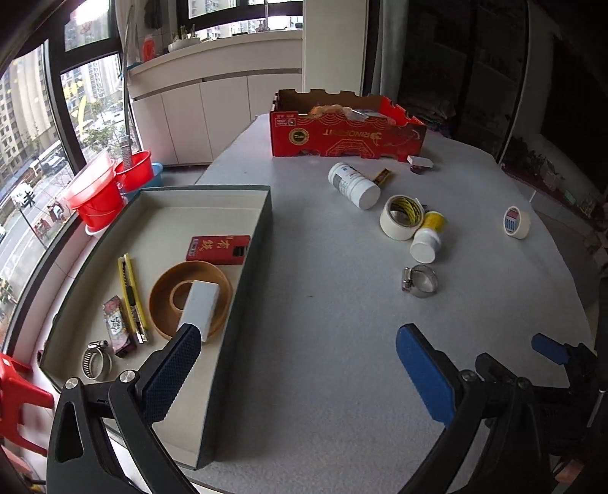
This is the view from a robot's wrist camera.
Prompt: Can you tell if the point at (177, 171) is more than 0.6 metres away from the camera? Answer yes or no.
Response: yes

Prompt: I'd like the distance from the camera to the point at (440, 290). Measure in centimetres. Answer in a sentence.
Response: The estimated depth of the point at (440, 290) from the camera is 21.8 centimetres.

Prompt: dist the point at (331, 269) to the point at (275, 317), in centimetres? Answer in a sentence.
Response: The 3D distance between the point at (331, 269) and the point at (275, 317) comes to 7.7 centimetres.

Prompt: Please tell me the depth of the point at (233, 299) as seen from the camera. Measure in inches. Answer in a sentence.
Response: The point at (233, 299) is at a depth of 6.7 inches.

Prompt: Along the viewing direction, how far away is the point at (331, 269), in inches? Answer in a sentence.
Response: Looking through the camera, the point at (331, 269) is about 9.4 inches away.

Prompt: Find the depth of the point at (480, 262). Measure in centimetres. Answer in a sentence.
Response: In camera coordinates, the point at (480, 262) has a depth of 24.3 centimetres.

